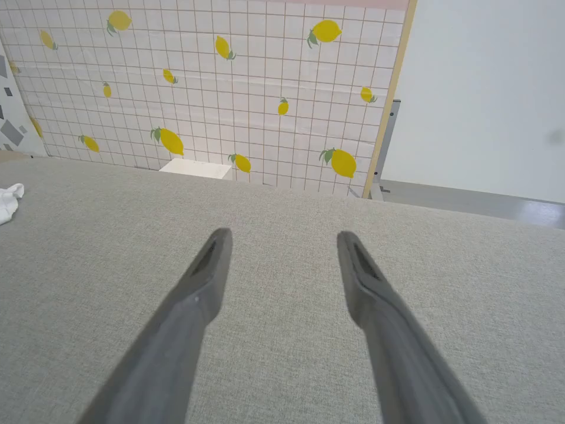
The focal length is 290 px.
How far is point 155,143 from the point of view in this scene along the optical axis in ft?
3.325

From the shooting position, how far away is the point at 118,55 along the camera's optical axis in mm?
863

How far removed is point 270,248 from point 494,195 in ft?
3.650

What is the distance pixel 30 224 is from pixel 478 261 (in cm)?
53.0

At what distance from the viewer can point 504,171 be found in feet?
3.384

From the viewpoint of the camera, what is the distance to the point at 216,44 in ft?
2.634

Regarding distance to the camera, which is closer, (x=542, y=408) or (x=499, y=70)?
(x=542, y=408)

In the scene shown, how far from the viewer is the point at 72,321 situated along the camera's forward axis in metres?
0.232

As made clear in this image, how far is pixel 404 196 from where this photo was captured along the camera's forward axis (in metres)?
1.151

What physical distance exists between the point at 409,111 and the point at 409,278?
84.3cm

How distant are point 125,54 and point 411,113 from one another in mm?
936

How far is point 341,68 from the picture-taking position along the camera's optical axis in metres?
0.782

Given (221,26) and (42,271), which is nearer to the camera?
(42,271)

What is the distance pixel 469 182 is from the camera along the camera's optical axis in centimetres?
107.7

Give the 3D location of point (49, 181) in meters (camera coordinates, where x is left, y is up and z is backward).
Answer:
(0.360, 0.047, -0.428)

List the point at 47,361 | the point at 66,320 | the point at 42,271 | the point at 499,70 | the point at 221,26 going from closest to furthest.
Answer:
the point at 47,361 < the point at 66,320 < the point at 42,271 < the point at 221,26 < the point at 499,70

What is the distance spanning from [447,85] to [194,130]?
82.5cm

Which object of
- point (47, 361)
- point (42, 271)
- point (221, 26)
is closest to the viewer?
point (47, 361)

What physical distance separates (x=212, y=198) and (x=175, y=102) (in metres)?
0.655

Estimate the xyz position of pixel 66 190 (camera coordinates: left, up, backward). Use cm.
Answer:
(31.3, 3.1, -40.5)

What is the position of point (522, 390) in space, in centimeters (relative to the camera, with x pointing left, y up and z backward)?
(-18.2, -13.5, -21.6)

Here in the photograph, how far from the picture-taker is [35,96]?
3.250ft

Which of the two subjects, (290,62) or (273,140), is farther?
(273,140)
